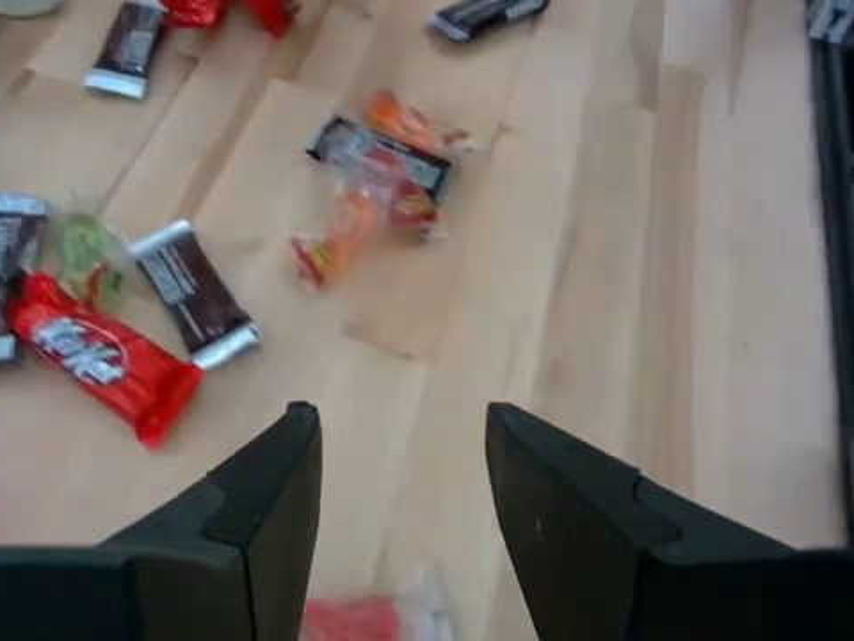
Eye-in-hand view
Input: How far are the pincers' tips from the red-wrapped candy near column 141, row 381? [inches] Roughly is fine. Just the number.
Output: 6
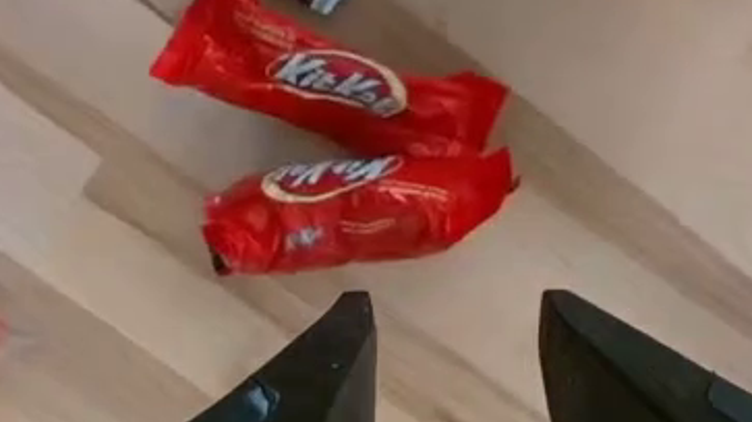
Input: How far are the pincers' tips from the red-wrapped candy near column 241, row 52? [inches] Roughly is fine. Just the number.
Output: 4
